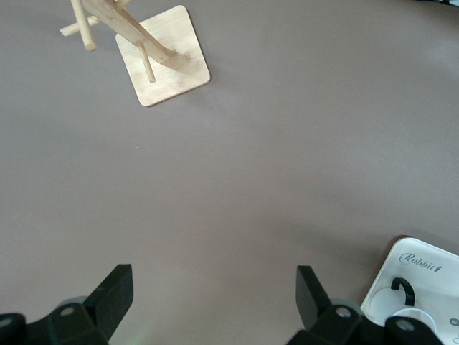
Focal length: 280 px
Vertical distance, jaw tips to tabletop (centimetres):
44.7
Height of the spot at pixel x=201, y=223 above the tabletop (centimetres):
0.0
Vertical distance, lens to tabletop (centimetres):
59.9
